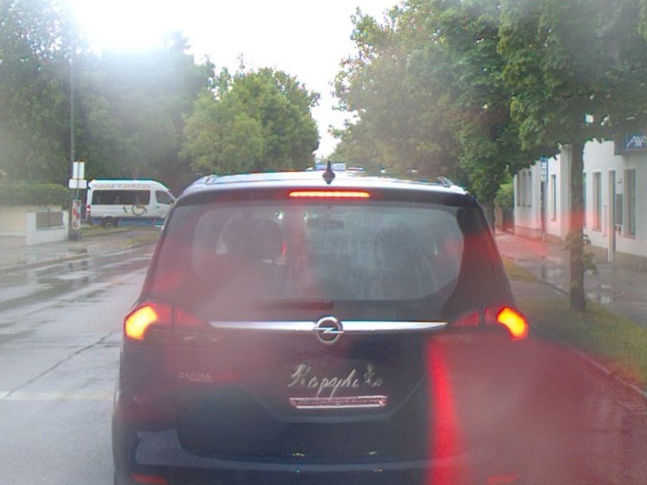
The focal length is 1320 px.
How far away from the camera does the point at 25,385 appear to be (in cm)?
1151

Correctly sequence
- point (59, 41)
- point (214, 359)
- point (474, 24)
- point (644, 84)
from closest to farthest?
point (214, 359), point (644, 84), point (474, 24), point (59, 41)

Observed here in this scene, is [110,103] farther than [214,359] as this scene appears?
Yes

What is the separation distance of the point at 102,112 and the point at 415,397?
53.2m

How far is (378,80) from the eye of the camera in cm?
5576

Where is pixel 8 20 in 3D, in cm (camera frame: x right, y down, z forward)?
(-1416, -952, 5980)

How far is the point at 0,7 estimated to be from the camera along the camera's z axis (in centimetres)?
5945

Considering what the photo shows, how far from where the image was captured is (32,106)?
185 ft

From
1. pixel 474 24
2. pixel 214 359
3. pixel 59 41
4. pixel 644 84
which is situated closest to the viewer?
pixel 214 359

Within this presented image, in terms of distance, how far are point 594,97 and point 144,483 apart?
1302cm

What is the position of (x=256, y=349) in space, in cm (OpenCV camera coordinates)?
(-25, 38, 502)

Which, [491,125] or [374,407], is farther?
[491,125]

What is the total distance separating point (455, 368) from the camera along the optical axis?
5.04 m

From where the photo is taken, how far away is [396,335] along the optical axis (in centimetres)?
502

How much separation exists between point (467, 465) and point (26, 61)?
5701 centimetres

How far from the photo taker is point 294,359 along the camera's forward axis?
16.5 feet

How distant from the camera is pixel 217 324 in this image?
5124mm

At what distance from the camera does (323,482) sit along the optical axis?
496cm

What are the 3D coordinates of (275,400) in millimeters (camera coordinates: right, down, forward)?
(-183, 575, 5051)

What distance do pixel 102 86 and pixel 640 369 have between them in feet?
163

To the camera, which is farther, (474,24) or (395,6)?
(395,6)

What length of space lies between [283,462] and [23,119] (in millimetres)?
52785

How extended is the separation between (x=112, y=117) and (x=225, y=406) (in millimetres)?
54408
